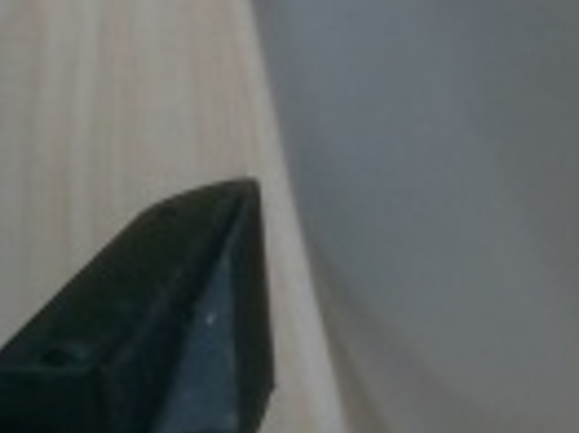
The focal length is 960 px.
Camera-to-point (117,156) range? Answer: 19.7 cm
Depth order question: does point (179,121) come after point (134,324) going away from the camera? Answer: yes
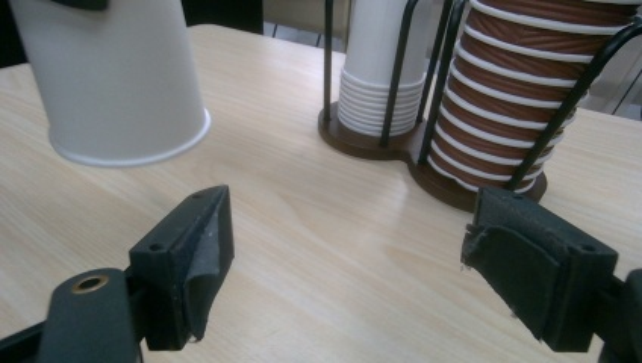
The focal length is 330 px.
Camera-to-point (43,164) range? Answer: 26.3 cm
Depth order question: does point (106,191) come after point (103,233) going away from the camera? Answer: yes
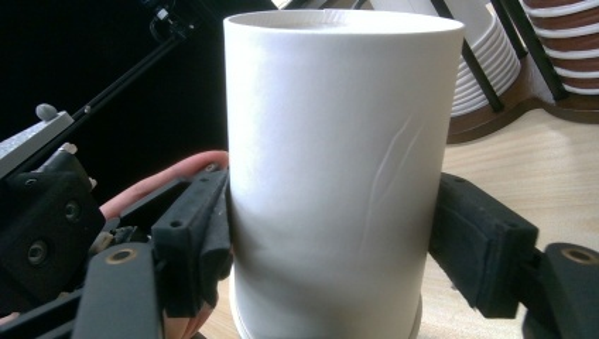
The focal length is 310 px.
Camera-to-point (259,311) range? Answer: 8.7 cm
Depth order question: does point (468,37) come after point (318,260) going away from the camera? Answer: yes
